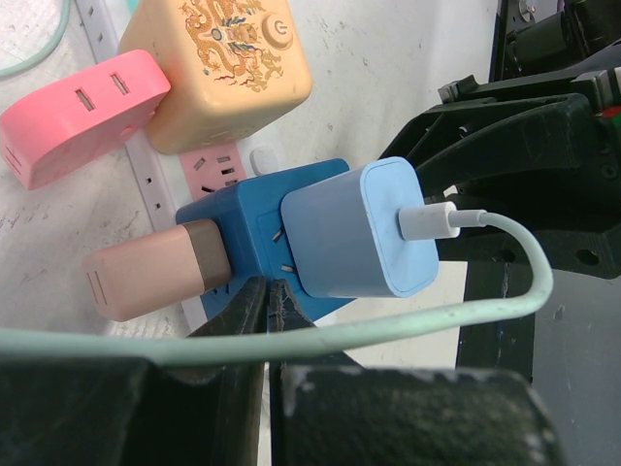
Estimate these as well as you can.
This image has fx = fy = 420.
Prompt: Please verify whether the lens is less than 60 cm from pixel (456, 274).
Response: Yes

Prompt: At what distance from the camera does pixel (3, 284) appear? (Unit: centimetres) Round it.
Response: 17 cm

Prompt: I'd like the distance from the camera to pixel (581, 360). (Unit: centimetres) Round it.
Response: 55 cm

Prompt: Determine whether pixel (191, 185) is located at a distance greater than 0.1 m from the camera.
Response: Yes

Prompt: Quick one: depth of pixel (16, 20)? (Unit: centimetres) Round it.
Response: 18 cm

